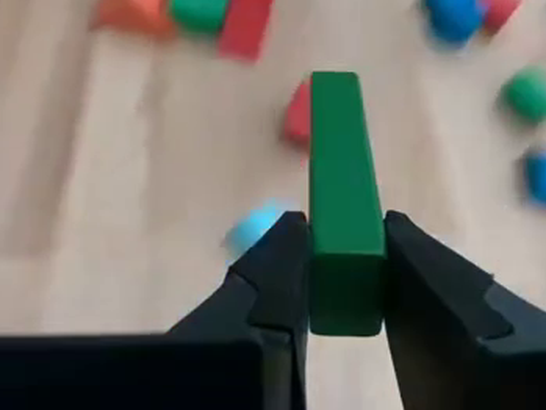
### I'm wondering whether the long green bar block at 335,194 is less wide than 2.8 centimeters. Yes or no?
yes

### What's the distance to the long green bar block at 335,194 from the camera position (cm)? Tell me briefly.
The long green bar block at 335,194 sits 10.3 centimeters from the camera.

